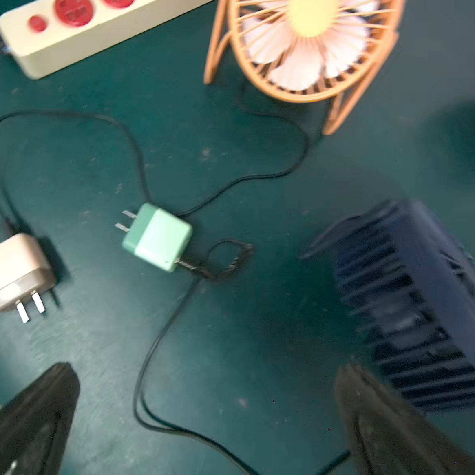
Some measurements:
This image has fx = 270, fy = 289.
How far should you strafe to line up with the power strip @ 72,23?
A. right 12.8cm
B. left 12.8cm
B.
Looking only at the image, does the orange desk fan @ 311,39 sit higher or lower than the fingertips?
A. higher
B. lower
A.
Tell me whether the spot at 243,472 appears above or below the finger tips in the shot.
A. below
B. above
A.
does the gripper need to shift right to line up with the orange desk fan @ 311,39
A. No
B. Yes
B.
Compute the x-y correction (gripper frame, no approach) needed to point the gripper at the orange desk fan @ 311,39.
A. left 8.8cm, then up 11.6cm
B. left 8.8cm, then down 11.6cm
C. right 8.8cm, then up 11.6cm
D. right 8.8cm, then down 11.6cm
C.
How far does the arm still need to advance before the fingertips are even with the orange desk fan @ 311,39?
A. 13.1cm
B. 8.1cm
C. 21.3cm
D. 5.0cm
C.
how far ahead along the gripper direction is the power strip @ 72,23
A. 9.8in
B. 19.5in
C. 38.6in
A.
